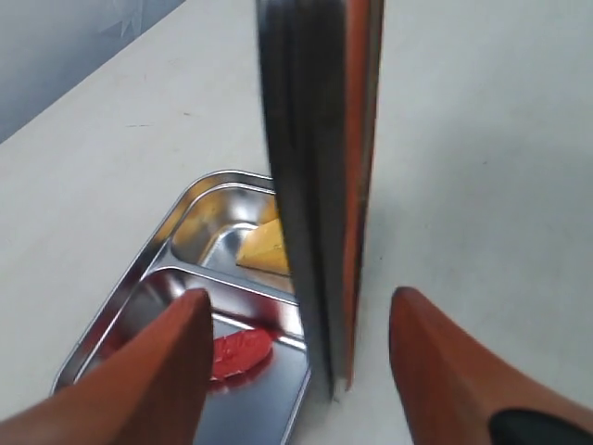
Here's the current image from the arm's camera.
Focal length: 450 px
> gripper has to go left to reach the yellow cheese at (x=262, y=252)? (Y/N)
Y.
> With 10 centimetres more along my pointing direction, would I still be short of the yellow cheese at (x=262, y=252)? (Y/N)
Y.
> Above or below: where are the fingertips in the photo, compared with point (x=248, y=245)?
Below.
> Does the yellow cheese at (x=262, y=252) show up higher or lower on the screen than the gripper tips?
Higher.
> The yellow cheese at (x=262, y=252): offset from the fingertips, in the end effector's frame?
Left: 2.8 centimetres; down: 9.3 centimetres; forward: 22.3 centimetres.
